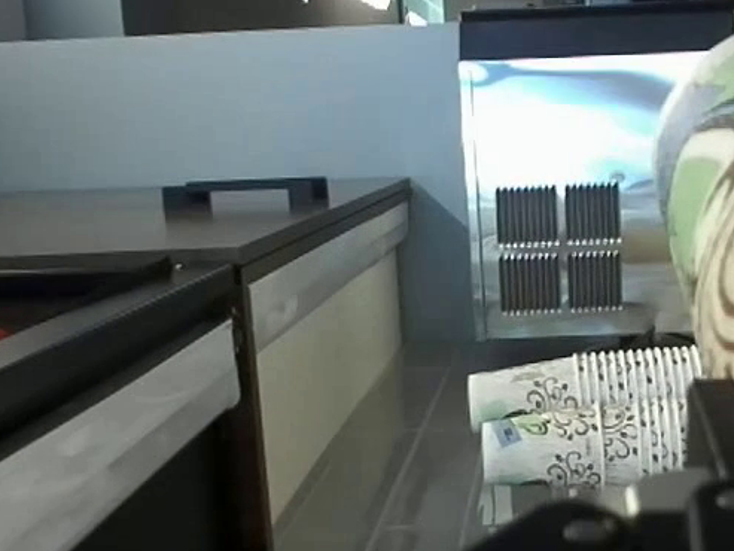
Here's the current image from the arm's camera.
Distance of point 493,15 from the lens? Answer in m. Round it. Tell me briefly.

1.9 meters, roughly.

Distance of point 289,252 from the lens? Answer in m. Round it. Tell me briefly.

1.4 meters, roughly.

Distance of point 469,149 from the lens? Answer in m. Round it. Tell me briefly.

1.9 meters, roughly.

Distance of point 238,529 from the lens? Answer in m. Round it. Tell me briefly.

1.2 meters, roughly.

